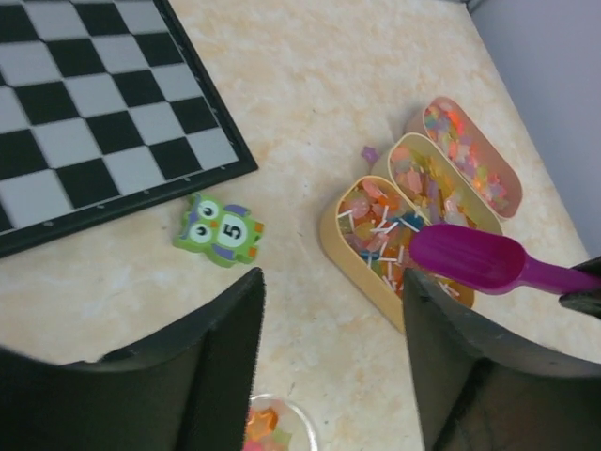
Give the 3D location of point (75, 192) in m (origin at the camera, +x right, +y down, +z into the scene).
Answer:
(-0.167, -0.025, 0.316)

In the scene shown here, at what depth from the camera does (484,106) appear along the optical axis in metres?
0.656

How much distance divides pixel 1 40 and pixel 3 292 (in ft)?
0.634

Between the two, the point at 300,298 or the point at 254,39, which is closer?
the point at 300,298

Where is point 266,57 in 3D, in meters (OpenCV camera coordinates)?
(-0.039, -0.194, 0.473)

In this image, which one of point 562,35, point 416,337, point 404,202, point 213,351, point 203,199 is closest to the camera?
point 213,351

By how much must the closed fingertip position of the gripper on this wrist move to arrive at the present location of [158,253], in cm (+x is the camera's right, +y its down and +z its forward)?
(-13.0, 0.4, 19.9)

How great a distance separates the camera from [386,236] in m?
0.413

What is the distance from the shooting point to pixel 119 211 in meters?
0.325

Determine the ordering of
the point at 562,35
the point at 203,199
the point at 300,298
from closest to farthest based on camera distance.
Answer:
the point at 203,199, the point at 300,298, the point at 562,35

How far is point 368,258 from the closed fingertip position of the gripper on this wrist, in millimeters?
251

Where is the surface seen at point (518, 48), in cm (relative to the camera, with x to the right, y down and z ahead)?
(41.5, -33.7, 73.5)

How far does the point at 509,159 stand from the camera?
638 mm

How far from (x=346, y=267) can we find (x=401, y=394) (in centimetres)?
14.1

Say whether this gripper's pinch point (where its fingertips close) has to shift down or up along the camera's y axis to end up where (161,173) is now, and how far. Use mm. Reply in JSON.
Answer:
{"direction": "up", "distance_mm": 63}

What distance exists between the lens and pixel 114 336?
0.313m

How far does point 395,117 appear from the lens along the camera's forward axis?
1.779 feet

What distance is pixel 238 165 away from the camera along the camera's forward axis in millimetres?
385

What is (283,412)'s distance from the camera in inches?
13.72

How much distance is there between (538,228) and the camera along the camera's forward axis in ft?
2.008

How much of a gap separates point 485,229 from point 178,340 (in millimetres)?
504

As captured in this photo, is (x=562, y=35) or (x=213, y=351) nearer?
(x=213, y=351)

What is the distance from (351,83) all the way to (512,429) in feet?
1.692

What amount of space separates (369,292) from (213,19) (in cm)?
34.5

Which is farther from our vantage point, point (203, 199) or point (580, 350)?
point (580, 350)

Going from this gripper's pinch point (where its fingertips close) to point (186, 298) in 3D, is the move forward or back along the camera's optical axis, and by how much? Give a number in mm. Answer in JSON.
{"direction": "forward", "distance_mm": 197}

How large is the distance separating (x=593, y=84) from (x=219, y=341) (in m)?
0.802
